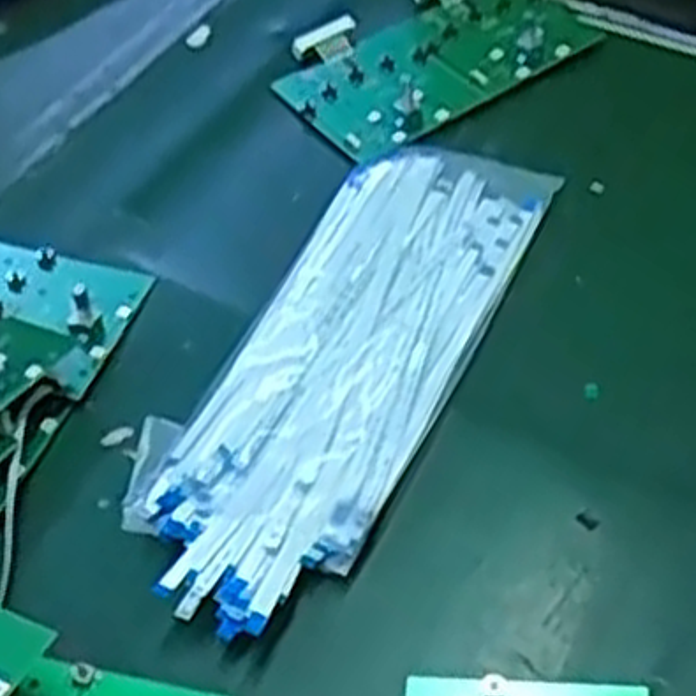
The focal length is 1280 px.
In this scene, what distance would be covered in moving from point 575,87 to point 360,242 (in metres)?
0.161

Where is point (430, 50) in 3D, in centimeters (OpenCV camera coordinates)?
(4.3, -15.4, 67.1)

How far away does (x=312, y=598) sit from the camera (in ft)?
1.480

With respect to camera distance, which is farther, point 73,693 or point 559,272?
point 559,272

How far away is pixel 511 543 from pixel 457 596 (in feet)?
0.103

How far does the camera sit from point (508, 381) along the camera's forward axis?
1.717 feet

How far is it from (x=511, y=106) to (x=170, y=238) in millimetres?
184

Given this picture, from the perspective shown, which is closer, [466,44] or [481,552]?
[481,552]

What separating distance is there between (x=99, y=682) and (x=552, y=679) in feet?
0.497

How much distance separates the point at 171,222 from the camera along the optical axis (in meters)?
0.593

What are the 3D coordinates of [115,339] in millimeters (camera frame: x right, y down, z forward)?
(-98, -4, 543)

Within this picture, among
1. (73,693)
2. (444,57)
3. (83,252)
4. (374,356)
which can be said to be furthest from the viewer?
(444,57)

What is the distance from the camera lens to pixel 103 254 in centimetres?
58.3

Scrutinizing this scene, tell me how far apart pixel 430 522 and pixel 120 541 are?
0.116 m

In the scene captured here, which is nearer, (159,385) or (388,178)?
(159,385)

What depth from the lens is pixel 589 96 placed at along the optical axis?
0.647 m

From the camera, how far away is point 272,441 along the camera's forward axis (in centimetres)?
48.7

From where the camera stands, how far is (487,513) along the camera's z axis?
478 millimetres

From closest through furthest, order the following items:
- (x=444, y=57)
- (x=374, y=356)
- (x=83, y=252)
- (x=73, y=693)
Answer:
(x=73, y=693) → (x=374, y=356) → (x=83, y=252) → (x=444, y=57)

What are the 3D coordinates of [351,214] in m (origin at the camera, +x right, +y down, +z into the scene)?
(0.002, -0.061, 0.586)

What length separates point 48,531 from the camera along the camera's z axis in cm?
49.0

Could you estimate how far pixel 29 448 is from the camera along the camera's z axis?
0.504 m

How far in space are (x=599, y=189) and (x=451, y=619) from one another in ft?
0.776
